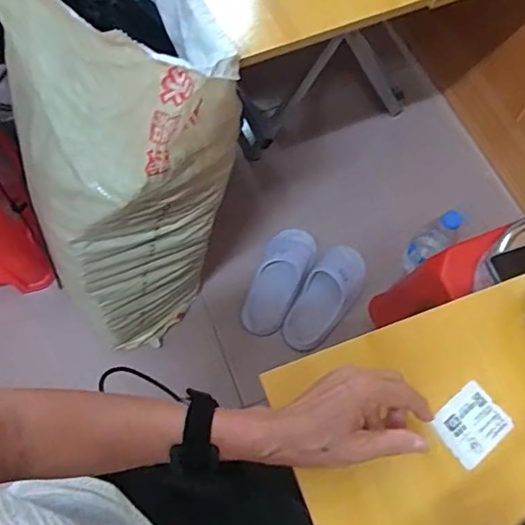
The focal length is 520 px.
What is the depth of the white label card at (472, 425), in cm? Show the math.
Edge pixels: (446, 449), (495, 402)
Real size ≈ 5.8 cm
Size in pixels = √((495 - 446)² + (449 - 402)²) = 68 px
Depth = focal length × real size / size in pixels = 520 × 5.8 / 68 = 44.4 cm
